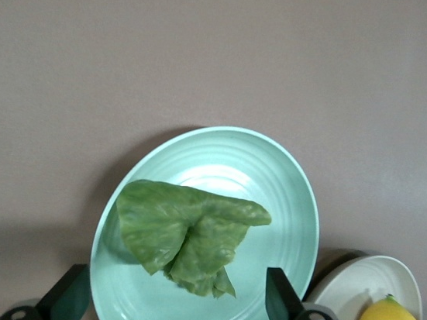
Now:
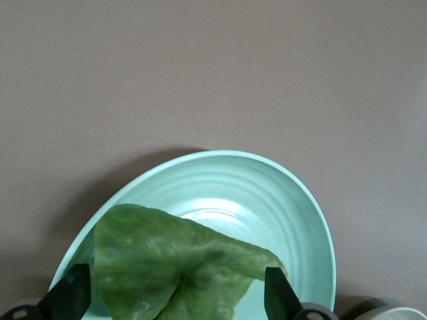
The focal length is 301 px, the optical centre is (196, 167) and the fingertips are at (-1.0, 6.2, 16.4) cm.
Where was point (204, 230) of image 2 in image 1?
[198, 192]
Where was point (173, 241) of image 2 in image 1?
[175, 203]
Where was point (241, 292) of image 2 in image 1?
[239, 237]
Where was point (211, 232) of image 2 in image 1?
[204, 193]
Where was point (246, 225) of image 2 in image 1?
[240, 185]
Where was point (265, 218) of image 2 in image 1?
[255, 178]
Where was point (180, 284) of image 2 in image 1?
[187, 234]
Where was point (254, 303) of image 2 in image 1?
[251, 245]
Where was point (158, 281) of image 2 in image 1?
[169, 234]
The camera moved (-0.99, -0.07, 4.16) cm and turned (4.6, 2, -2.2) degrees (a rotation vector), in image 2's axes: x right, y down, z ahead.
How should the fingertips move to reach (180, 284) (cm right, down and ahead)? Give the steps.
Match in image 1: (187, 234)
Lens distortion: small
With the camera's turn undone = (187, 234) rotated by (-4.6, -2, 2.2) degrees = (173, 259)
Parallax in y = 259 − 284 = -25 px
Pixels from centre = 259 − 167 = 92 px
Depth = (focal length × move down − pixels from centre × move ahead) / parallax = (301 × (-0.07) − 92 × 4.16) / (-25) = (-21.07 − 382.72) / (-25) = -403.79 / (-25) = 16.2 cm
Right of the camera = (x − centre x) × depth / focal length = (180 − 196) × 16.2 / 301 = -0.9 cm
Down from the camera = (y − centre y) × depth / focal length = (284 − 167) × 16.2 / 301 = 6.3 cm
Offset = (right, down, depth) − fingertips = (-0.9, 6.3, 16.2) − (-1.0, 6.2, 16.4) = (0.1, 0.1, -0.2) cm
Between the fingers? yes
